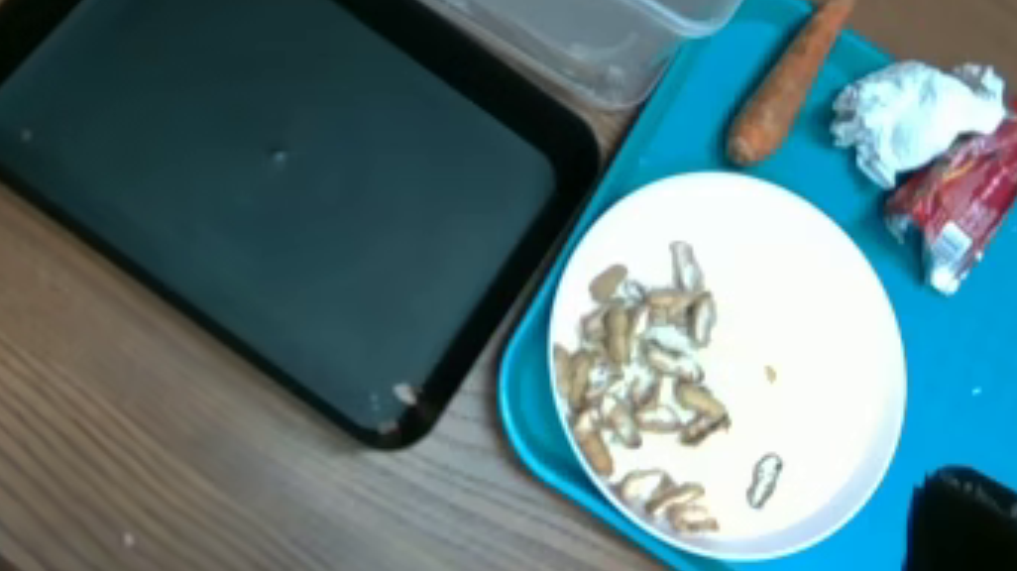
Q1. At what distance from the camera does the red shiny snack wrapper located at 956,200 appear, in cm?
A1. 51.4 centimeters

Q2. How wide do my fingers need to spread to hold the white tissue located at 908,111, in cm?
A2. 5.2 centimeters

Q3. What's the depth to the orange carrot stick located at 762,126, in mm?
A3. 505 millimeters

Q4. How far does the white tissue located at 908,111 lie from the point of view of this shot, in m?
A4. 0.511 meters

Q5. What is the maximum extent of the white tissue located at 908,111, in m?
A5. 0.089 meters

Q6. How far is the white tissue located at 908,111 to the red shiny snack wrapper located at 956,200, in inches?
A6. 2.2 inches

